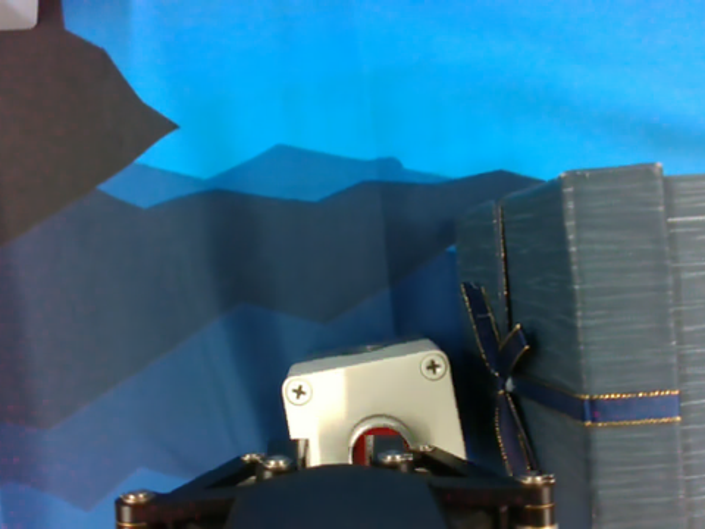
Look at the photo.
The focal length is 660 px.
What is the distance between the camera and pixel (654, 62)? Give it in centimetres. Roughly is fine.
About 37 cm
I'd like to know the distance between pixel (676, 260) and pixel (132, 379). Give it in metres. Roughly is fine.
About 0.27 m
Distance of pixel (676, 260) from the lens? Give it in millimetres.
About 222 mm
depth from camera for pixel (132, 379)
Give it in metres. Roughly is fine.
About 0.36 m
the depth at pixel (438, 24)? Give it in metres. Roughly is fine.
About 0.37 m
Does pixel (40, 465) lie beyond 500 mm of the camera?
No
